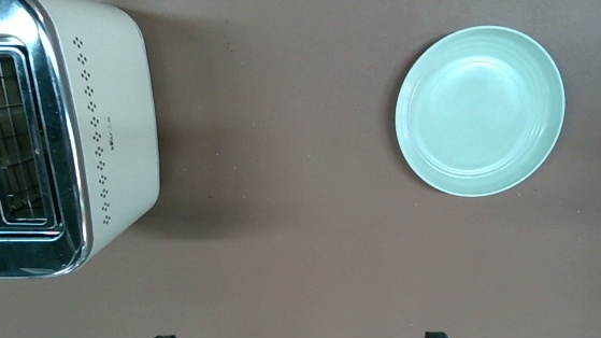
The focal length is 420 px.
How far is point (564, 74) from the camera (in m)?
0.494
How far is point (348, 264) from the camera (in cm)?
56.5
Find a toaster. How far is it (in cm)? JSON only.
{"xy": [72, 164], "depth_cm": 34.0}
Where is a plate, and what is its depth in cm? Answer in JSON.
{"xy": [481, 104], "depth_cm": 49.7}
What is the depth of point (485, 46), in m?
0.474
